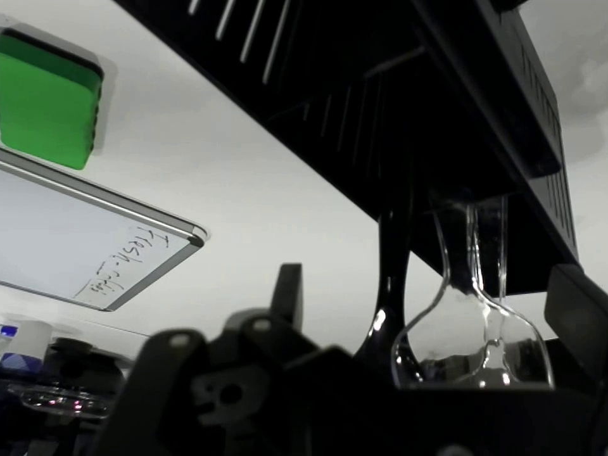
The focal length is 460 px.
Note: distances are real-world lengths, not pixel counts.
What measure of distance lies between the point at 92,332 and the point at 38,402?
0.309m

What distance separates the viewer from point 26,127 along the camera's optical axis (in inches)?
12.75

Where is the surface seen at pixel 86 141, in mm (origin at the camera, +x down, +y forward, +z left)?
(-60, 333, 149)

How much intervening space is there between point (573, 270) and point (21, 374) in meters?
0.969

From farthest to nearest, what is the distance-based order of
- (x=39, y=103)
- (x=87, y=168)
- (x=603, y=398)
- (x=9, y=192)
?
(x=9, y=192), (x=87, y=168), (x=39, y=103), (x=603, y=398)

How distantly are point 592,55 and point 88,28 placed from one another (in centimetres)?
27.0

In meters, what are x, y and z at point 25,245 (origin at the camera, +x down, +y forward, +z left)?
(0.020, 0.543, 0.310)

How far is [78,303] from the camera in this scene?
713mm

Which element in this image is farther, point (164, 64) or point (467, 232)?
point (164, 64)

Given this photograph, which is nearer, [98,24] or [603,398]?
[603,398]

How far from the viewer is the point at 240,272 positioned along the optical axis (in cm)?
54.5

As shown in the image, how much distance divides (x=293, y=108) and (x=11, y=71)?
223mm

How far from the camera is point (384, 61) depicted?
4.59 inches

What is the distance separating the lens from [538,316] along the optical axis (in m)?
0.553

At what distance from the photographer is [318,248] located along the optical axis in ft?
1.529

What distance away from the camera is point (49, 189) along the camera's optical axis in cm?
41.7

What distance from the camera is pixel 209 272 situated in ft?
1.825

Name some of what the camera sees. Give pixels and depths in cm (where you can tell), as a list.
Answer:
- clear spoon [477, 355]
- whiteboard [41, 215]: 46.7 cm
- black rack [477, 69]: 11.7 cm
- green eraser [47, 102]: 29.9 cm
- black spoon [395, 253]: 16.8 cm
- white table [307, 253]: 47.8 cm
